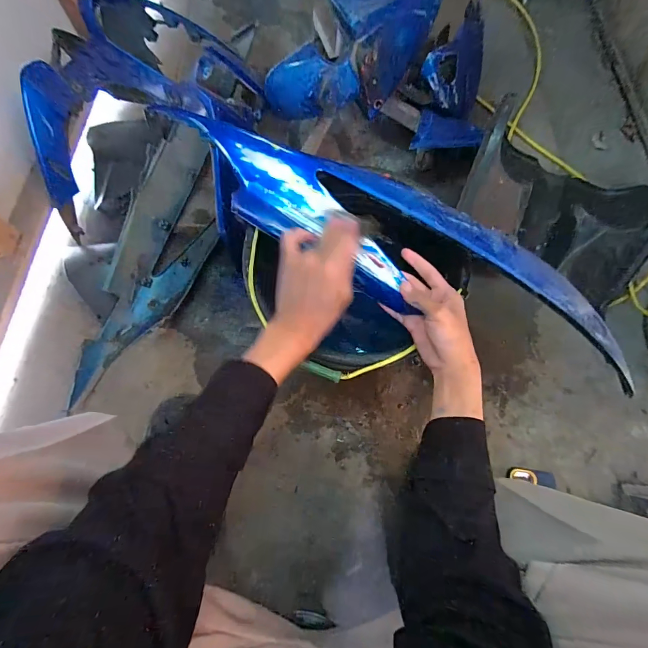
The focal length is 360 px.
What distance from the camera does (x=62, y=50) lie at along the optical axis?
2.165 feet

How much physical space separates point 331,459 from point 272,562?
0.194m

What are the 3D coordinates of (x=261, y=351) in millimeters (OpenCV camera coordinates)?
(-66, 29, 380)

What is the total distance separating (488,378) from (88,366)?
2.616 ft

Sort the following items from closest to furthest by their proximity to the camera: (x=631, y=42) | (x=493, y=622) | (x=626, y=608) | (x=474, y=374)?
(x=626, y=608)
(x=493, y=622)
(x=474, y=374)
(x=631, y=42)

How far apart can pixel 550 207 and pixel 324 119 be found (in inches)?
21.43

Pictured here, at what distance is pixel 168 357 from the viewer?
73.2cm

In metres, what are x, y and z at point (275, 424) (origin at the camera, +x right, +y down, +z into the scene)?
(-0.093, 0.192, 0.685)

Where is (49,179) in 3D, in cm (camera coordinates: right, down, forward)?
(-54.0, -28.3, 69.9)

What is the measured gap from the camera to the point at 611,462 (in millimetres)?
673

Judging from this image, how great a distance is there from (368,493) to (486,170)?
67.1 cm

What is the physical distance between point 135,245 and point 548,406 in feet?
2.934

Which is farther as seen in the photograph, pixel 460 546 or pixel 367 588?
pixel 367 588

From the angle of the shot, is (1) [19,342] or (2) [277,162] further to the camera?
(1) [19,342]

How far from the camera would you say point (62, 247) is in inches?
32.47

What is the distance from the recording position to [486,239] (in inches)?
19.08

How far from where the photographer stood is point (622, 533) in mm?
343

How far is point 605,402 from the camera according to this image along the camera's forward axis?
2.301 feet

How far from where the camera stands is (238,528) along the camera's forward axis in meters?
0.618

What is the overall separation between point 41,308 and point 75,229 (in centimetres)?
18.7

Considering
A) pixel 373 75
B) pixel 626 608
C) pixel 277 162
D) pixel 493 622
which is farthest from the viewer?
pixel 373 75

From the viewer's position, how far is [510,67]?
3.423ft

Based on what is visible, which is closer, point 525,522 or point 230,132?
point 525,522
